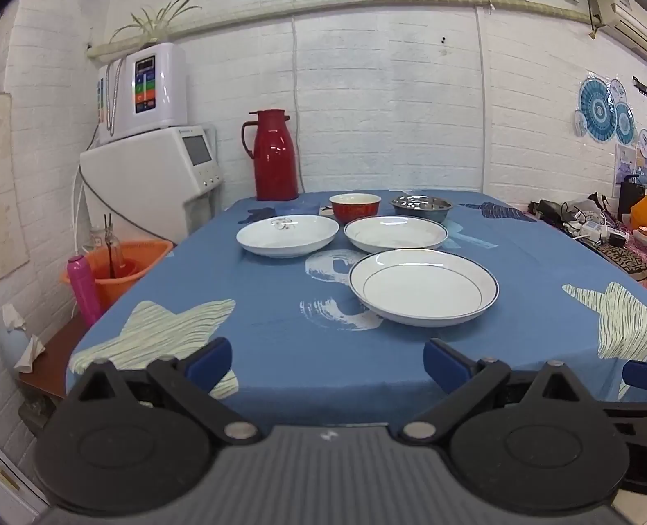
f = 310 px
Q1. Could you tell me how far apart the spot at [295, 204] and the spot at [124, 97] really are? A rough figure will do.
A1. Around 0.67 m.

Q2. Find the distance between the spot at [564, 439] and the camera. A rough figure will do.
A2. Maybe 0.04 m.

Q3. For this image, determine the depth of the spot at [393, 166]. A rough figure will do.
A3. The depth is 1.01 m.

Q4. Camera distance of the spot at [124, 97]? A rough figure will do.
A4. The spot at [124, 97] sits about 0.70 m away.

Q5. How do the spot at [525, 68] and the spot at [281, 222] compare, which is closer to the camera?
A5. It's the spot at [281, 222].

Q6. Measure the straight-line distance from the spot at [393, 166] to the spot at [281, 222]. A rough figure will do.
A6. Just about 0.58 m.

